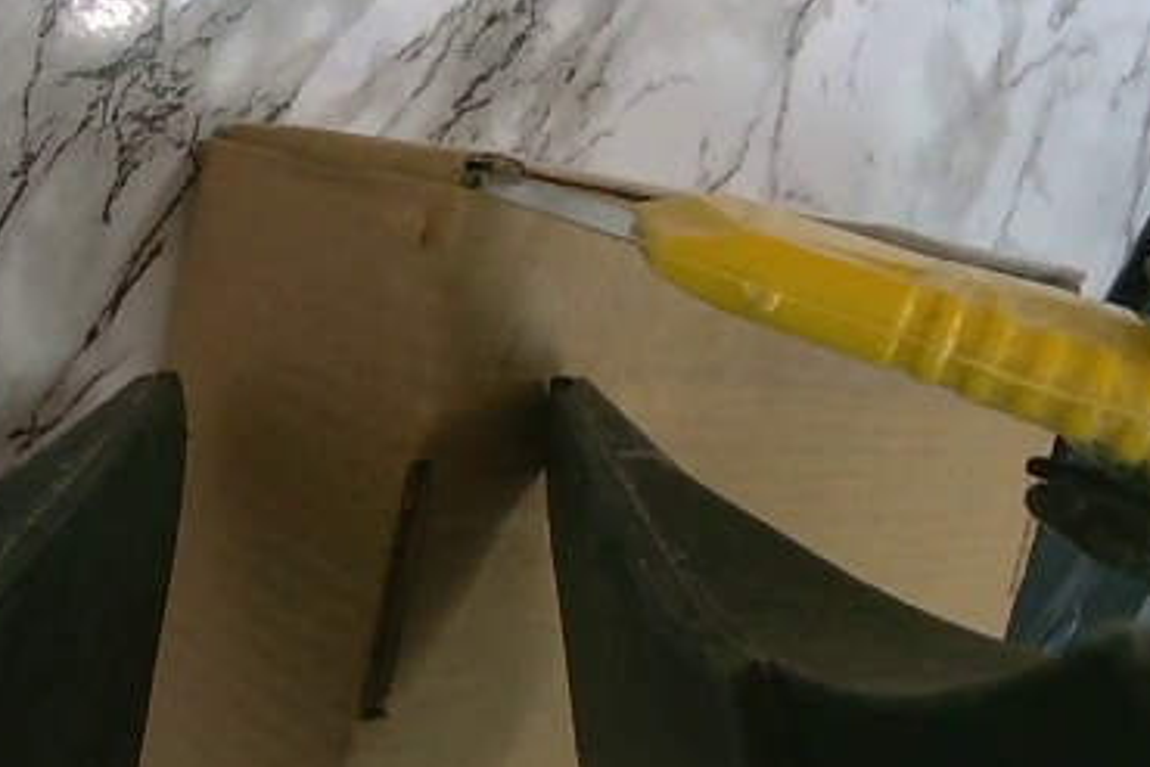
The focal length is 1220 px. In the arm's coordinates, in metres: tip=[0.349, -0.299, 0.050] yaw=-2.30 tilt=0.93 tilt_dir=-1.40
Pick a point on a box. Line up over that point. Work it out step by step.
Box: at (355, 765)
Where the gripper would land: (357, 403)
Offset right in the image ≈ -0.013 m
Offset up in the image ≈ -0.036 m
Image right, in the arm's axes = (cos(yaw), sin(yaw)) = (cos(-2.30), sin(-2.30)) = (-0.666, -0.746)
Image up, in the arm's axes = (-sin(yaw), cos(yaw)) = (0.746, -0.666)
Move = offset right * image right + offset up * image up = -0.013 * (-0.666, -0.746) + (-0.036) * (0.746, -0.666) = (-0.018, 0.034) m
Target = tip + move = (0.349, -0.299) + (-0.018, 0.034) = (0.331, -0.265) m
Length of the move = sqrt((-0.018)^2 + 0.034^2) = 0.038 m
Already lined up (within 0.02 m)? 0.038 >= 0.02, so no
